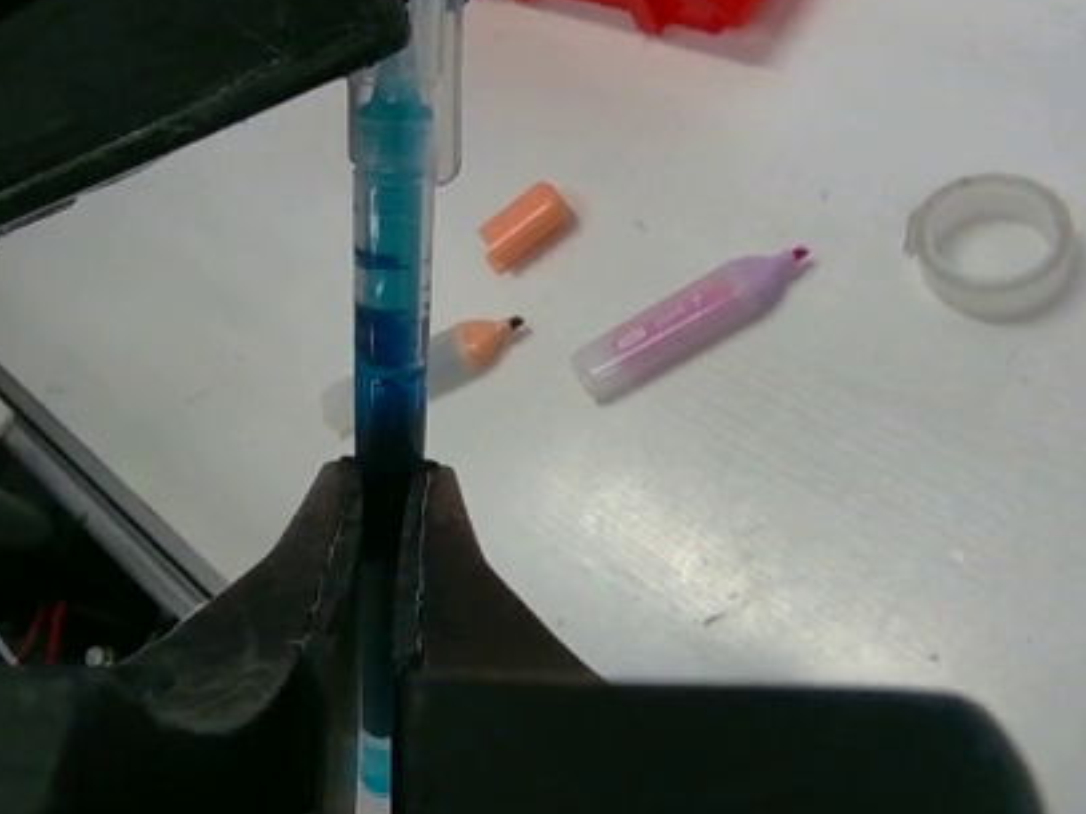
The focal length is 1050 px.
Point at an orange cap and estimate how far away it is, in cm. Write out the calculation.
Location: (534, 217)
Endpoints: (488, 254), (563, 198)
Span in pixels = sqrt((563 - 488)^2 + (254 - 198)^2) = 94 px
Actual span ≈ 4.2 cm
Depth = focal length * actual span / span in pixels = 1050 * 4.2 / 94 = 46.9 cm
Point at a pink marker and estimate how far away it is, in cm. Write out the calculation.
Location: (732, 297)
Endpoints: (583, 381), (810, 250)
Span in pixels = sqrt((810 - 583)^2 + (381 - 250)^2) = 262 px
Actual span ≈ 10.4 cm
Depth = focal length * actual span / span in pixels = 1050 * 10.4 / 262 = 41.7 cm
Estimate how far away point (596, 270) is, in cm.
46.6
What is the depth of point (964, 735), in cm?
3.3
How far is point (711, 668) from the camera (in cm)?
36.6
